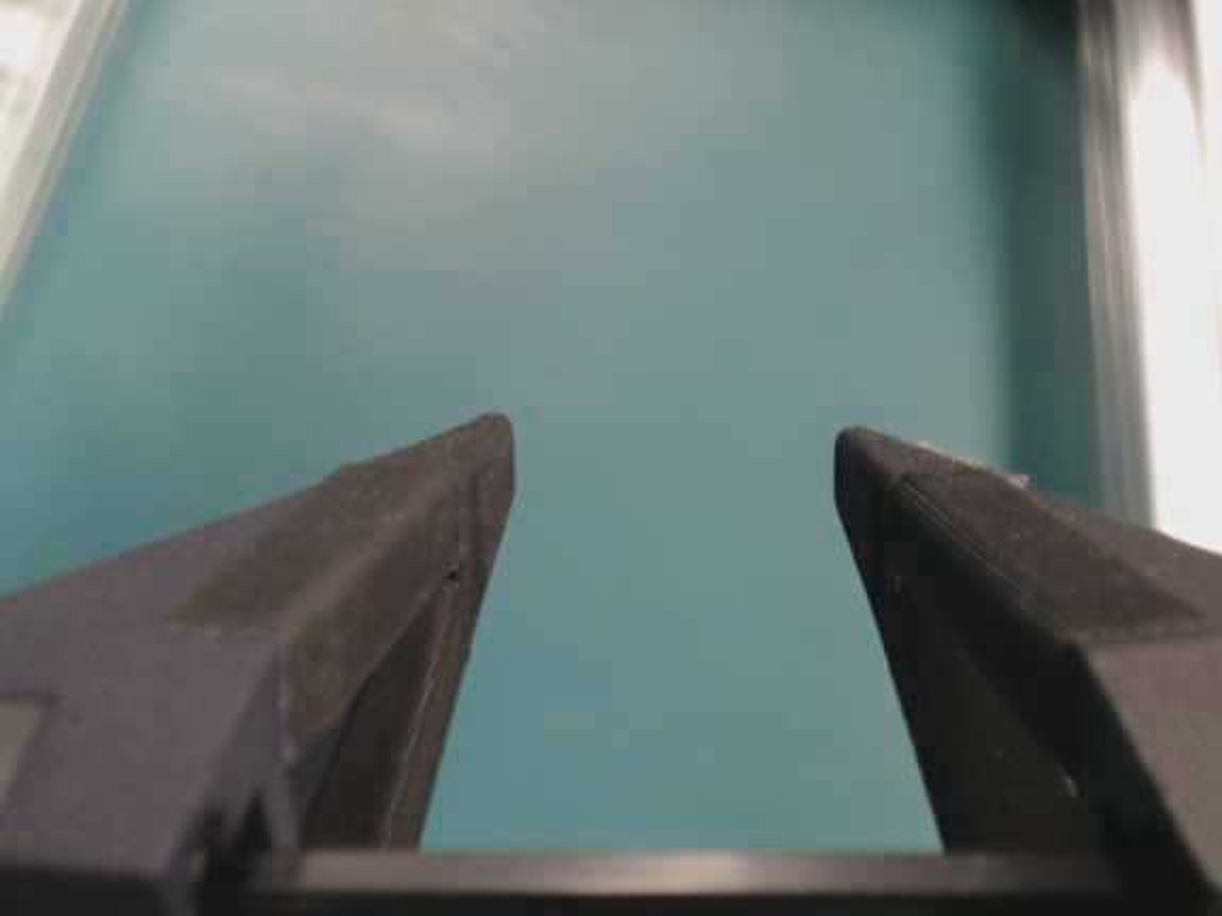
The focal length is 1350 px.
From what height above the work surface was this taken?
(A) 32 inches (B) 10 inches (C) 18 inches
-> (B)
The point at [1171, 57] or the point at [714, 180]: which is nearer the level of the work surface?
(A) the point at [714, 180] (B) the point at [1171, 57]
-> (A)
